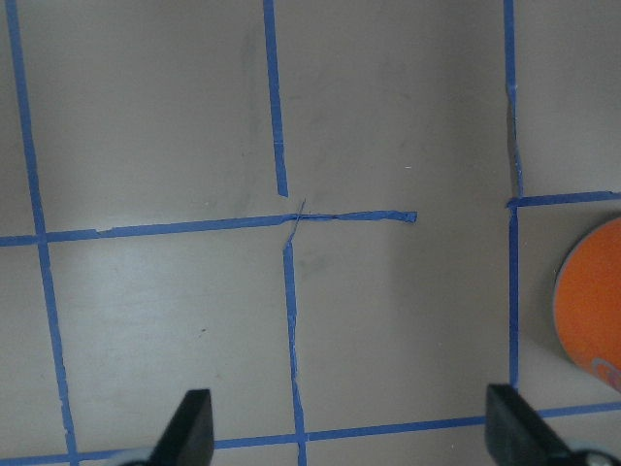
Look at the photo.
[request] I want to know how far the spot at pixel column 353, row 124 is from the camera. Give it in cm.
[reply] ~45.2cm
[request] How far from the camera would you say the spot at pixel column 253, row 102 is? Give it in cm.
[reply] ~44.4cm
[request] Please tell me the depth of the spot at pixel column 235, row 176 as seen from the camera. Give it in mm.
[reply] ~453mm
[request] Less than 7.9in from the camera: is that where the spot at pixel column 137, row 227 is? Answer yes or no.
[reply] no
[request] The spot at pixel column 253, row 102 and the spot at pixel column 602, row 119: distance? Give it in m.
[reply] ~0.358m
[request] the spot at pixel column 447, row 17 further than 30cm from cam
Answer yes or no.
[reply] yes
